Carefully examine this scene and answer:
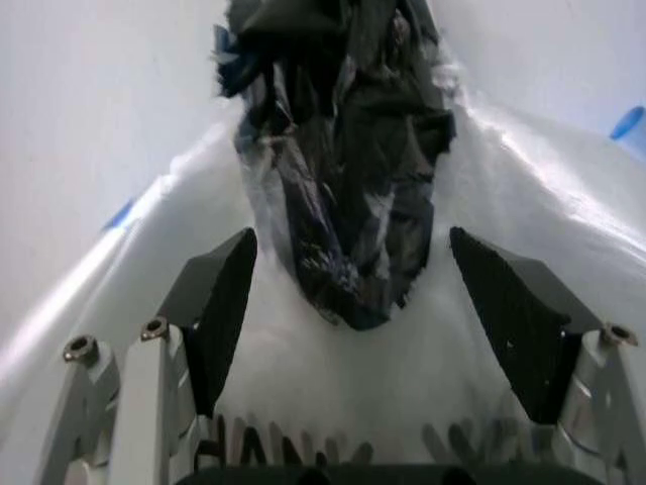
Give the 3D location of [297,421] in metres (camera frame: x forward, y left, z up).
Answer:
(0.145, 0.010, -0.058)

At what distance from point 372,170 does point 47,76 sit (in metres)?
0.222

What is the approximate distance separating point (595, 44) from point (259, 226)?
0.149 metres

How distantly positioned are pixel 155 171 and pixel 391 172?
144mm

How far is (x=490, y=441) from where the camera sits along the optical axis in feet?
0.398

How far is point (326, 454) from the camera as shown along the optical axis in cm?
14.1

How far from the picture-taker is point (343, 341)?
0.437 feet

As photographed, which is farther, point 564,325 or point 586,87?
point 586,87

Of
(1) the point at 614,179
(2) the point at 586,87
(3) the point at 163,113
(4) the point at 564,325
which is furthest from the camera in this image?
(3) the point at 163,113

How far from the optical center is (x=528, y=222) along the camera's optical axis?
4.36 inches

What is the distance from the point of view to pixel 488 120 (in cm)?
11.9

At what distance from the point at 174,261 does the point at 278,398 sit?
0.215 feet

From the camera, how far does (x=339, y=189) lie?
0.121 meters

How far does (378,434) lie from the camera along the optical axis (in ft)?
0.434

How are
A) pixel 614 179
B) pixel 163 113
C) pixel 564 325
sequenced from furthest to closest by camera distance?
pixel 163 113, pixel 614 179, pixel 564 325

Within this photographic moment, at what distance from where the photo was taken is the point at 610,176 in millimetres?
106

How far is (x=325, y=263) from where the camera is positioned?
12.4 cm

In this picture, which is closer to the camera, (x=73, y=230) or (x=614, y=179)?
(x=614, y=179)

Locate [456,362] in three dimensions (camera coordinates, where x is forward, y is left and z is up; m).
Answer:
(0.124, -0.052, -0.033)

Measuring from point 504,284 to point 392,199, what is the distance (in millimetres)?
42

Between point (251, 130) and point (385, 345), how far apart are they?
0.086 m

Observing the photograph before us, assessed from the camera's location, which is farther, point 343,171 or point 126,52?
point 126,52

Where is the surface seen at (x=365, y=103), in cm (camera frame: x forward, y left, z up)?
(11.8, -1.7, 3.8)
